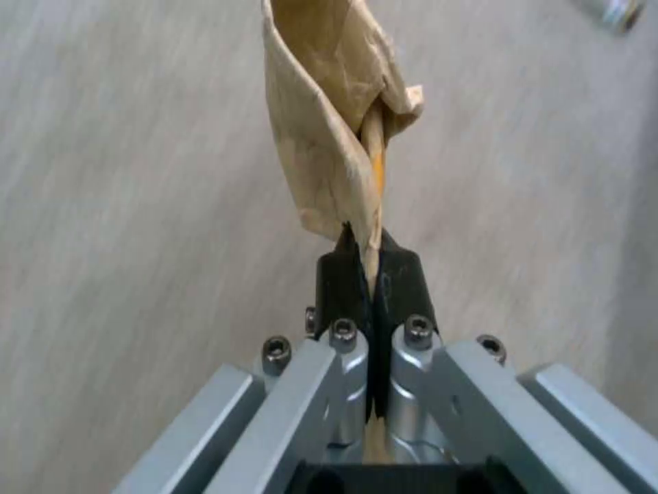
Report the point-to-point distance between the crumpled brown paper bag at x=322, y=117 and the spot at x=609, y=192. Answer in mm. Answer in JSON.
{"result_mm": 315}
Which has the lower depth value, the spot at x=270, y=213 or the crumpled brown paper bag at x=322, y=117? Answer in JSON.
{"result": "crumpled brown paper bag at x=322, y=117"}
98 mm — is the spot at x=139, y=230 closer than that to the camera? Answer in JSON.
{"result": false}
Can you tell if the spot at x=277, y=236 is closer to the camera than the spot at x=517, y=114? Answer in JSON.
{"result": true}
